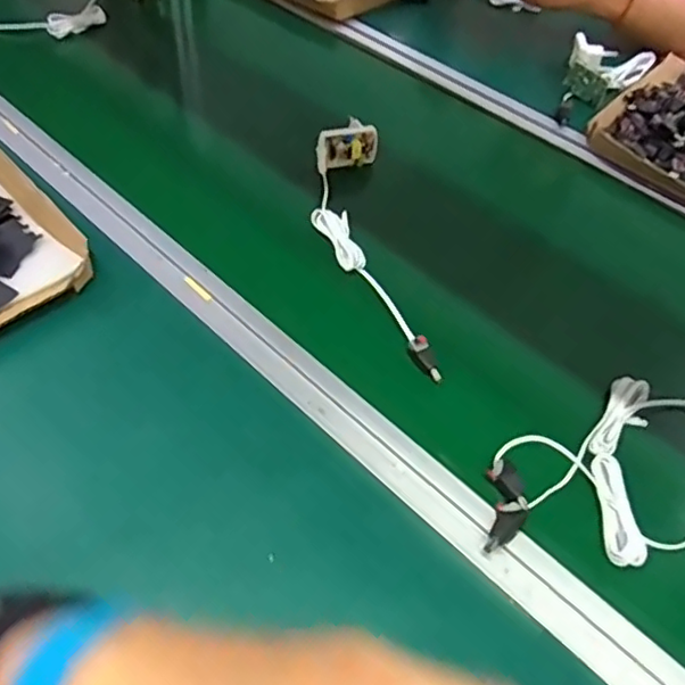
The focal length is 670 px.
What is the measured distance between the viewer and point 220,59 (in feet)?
3.565

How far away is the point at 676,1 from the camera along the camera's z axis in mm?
865

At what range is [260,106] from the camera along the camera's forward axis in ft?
3.492

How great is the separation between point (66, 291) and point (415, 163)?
0.638 m

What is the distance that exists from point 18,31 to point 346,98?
1.451 ft

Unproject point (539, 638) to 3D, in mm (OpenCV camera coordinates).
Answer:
(112, 168, 382)

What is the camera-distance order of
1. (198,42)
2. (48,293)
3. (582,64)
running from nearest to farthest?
(48,293), (582,64), (198,42)

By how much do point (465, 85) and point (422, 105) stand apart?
0.559ft

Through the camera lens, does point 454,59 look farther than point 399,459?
Yes

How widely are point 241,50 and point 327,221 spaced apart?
1.904 feet

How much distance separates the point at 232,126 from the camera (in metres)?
1.106

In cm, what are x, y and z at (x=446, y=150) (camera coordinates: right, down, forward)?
(15.7, -28.9, 101.6)

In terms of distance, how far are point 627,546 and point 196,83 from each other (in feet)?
3.275

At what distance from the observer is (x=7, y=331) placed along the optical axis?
0.522m

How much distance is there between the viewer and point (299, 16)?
0.966 meters

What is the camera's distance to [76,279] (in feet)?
1.789

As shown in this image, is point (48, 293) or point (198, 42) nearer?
point (48, 293)

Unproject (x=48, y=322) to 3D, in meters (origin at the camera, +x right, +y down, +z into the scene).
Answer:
(-0.232, -0.016, 0.531)

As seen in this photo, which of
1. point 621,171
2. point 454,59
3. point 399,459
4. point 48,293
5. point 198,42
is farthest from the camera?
point 198,42

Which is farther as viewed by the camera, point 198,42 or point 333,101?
point 198,42

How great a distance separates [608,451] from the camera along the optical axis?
0.482 meters

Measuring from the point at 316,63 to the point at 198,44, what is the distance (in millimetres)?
240

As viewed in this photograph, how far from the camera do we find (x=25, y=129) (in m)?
0.739
